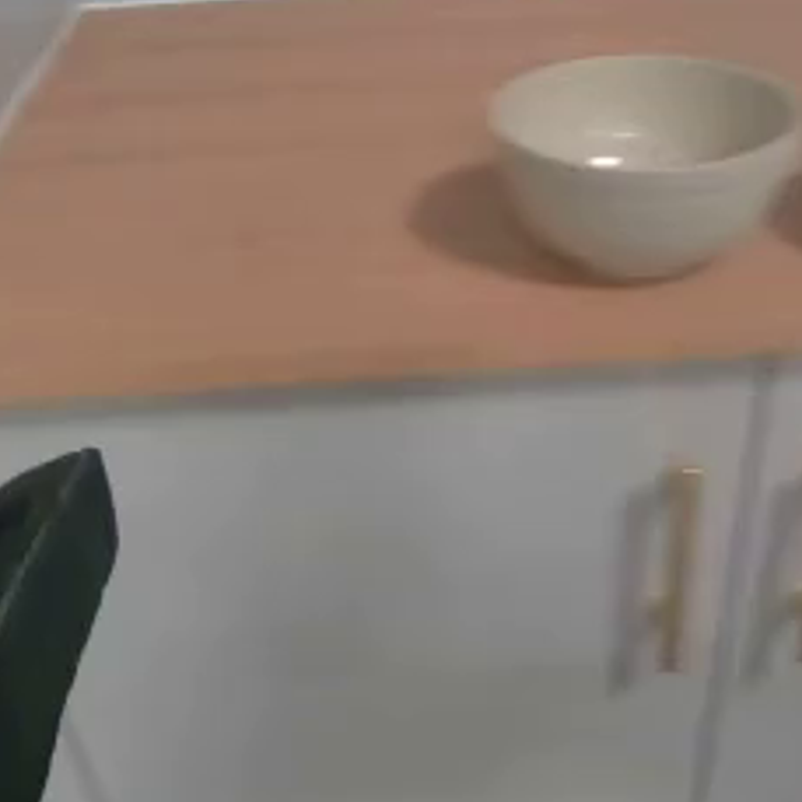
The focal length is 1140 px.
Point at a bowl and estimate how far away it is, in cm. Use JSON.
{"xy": [649, 141], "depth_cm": 58.8}
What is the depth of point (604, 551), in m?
0.610
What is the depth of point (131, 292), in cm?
54.1
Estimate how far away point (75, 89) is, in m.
0.771
